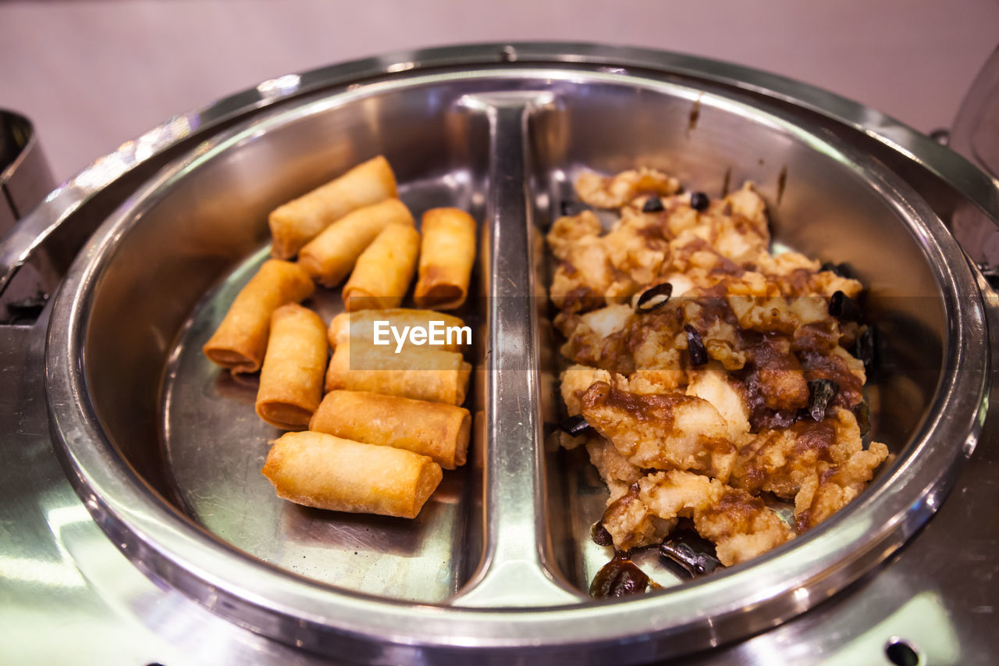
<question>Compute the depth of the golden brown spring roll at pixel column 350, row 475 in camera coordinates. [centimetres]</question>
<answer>33.1cm</answer>
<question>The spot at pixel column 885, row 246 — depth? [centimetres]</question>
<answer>38.9cm</answer>
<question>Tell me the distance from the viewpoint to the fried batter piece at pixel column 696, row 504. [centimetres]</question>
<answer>31.7cm</answer>
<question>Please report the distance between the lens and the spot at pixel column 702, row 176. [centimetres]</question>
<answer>47.5cm</answer>
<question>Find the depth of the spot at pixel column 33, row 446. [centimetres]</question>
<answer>31.6cm</answer>
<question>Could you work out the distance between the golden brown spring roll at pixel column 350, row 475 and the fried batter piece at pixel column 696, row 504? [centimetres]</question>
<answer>12.9cm</answer>
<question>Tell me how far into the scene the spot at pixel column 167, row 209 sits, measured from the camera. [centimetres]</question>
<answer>40.8cm</answer>
